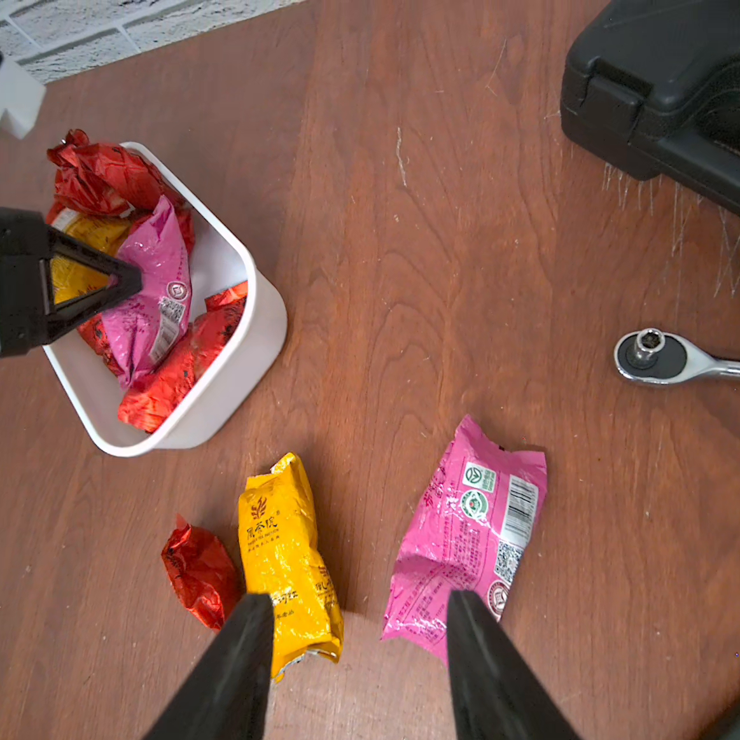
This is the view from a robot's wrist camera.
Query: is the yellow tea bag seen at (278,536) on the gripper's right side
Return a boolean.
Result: false
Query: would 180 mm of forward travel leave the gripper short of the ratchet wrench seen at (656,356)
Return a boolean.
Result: false
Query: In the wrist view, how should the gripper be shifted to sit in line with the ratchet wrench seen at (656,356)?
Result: right: 145 mm, then up: 0 mm
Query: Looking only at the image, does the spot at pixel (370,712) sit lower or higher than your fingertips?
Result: lower
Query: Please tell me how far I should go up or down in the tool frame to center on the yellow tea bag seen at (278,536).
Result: down: 105 mm
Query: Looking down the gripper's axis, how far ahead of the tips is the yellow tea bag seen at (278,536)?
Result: roughly 126 mm
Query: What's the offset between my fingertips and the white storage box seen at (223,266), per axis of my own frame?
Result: left: 124 mm, then up: 3 mm, then forward: 303 mm
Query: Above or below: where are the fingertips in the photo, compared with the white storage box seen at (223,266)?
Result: below
